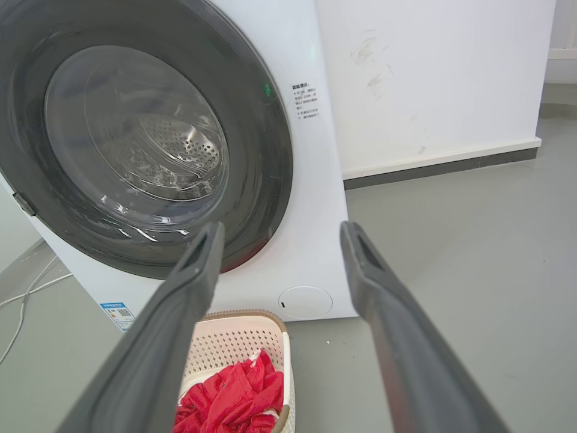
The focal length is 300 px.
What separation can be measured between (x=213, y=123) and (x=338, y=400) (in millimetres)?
541

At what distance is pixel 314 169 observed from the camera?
1.483ft

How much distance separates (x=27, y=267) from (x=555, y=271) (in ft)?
5.84

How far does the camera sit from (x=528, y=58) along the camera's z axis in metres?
0.86

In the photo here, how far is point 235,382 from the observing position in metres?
0.53

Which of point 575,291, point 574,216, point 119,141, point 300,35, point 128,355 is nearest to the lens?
point 128,355

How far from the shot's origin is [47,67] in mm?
394

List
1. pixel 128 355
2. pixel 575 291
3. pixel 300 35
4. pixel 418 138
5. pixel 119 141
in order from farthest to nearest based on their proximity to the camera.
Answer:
1. pixel 418 138
2. pixel 575 291
3. pixel 119 141
4. pixel 300 35
5. pixel 128 355

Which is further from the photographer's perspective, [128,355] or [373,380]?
[373,380]

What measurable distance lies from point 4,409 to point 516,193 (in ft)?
4.92

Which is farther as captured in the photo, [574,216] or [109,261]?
[574,216]

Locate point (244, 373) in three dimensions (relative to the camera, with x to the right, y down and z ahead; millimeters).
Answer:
(-83, 291, 549)

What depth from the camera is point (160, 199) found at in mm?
568

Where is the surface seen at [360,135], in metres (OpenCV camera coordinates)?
(0.241, -0.275, 1.016)

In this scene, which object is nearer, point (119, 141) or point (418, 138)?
point (119, 141)

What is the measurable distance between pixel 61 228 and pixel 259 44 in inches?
18.46

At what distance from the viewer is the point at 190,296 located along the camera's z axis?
83 millimetres

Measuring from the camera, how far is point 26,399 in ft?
2.25

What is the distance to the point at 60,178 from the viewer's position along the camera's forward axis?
1.613 ft

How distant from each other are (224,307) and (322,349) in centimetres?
23.1

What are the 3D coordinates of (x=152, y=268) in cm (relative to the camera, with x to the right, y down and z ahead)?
(-26.1, 10.0, 55.8)

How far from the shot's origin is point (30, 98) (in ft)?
1.36

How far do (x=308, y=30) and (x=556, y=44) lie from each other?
148.3 centimetres
